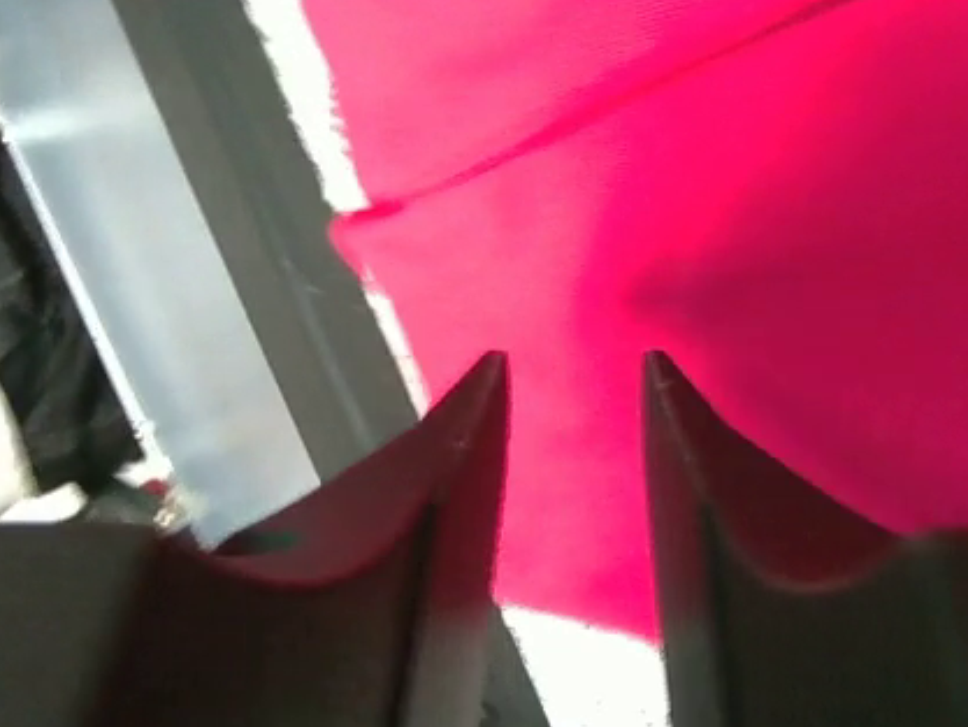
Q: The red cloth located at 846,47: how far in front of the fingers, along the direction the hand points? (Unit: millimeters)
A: 7 millimeters
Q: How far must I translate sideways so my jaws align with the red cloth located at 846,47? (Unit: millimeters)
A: 33 millimeters right
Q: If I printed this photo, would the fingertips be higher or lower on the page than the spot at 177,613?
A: higher
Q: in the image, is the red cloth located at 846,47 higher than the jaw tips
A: yes
